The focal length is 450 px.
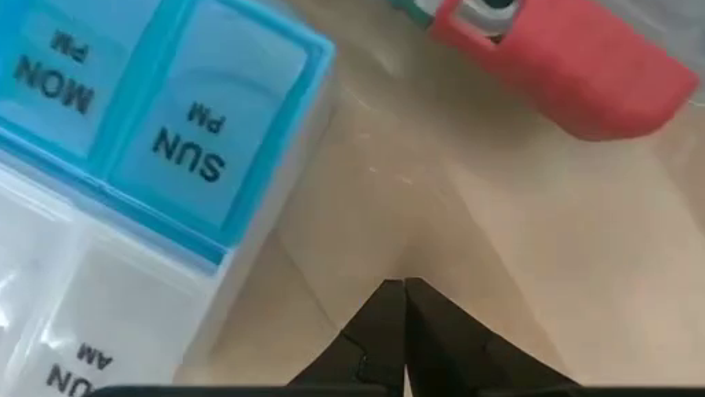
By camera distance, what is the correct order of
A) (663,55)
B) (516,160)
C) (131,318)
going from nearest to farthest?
(663,55), (131,318), (516,160)

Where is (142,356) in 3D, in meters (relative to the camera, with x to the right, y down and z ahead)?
(-0.041, 0.031, 0.087)

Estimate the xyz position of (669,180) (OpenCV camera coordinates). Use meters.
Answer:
(0.075, -0.004, 0.104)

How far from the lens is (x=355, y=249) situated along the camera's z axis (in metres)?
0.109

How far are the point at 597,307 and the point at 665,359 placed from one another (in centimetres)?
2.2

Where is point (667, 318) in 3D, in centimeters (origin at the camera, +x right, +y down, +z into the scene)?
(7.7, 2.9, 10.5)

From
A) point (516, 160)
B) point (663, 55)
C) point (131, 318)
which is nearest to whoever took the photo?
point (663, 55)

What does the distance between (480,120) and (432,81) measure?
0.57 inches

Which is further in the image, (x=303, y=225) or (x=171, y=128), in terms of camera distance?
(x=303, y=225)

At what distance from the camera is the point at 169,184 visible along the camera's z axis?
0.083 meters

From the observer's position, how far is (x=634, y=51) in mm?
63

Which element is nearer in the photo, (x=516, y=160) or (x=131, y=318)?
(x=131, y=318)

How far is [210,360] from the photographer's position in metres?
0.113

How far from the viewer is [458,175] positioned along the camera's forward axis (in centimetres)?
10.7

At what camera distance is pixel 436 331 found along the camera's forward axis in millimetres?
75

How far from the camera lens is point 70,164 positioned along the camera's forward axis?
83 mm

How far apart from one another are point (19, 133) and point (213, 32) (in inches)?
1.63

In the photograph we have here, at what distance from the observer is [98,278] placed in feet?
0.279

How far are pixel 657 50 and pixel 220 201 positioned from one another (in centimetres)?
7.4

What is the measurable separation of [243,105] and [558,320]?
0.088 meters

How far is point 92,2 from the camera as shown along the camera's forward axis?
0.262 feet

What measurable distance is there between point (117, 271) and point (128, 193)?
0.050 ft
